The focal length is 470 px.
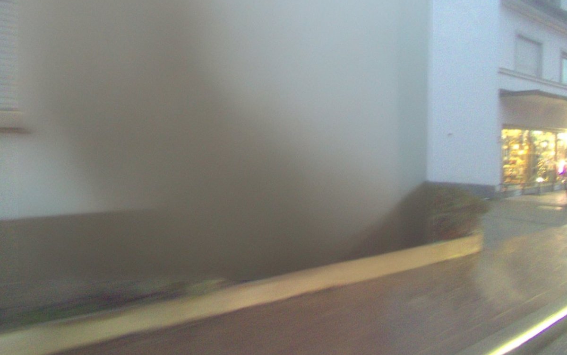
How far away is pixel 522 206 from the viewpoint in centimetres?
1408

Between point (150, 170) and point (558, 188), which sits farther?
point (558, 188)

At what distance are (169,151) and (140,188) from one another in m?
0.45

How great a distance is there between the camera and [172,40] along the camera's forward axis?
4363mm

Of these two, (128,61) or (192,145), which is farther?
(192,145)

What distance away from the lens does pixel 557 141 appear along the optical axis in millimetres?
21273

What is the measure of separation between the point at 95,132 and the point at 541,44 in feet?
65.1

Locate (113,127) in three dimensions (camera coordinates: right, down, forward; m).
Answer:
(-1.54, -0.44, 4.13)

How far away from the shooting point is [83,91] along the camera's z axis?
13.0 feet

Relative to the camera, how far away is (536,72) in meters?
19.0

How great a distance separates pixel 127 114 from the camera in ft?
13.8

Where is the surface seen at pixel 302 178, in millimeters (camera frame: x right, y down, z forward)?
(205, 12, 5469)

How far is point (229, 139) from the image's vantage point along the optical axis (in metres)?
4.86

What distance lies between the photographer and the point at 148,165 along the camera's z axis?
4360mm

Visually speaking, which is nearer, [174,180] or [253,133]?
[174,180]

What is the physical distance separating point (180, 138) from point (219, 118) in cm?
50

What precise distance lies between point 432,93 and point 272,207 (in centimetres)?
1503

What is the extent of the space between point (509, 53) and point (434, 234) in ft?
41.2

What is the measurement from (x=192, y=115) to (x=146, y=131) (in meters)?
0.62

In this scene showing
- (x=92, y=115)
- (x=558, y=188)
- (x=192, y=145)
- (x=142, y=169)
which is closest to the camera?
(x=92, y=115)

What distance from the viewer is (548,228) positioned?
32.3ft

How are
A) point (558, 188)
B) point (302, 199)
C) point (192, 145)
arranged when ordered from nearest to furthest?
1. point (192, 145)
2. point (302, 199)
3. point (558, 188)

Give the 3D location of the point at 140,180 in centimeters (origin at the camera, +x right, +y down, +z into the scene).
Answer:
(-134, 2, 431)
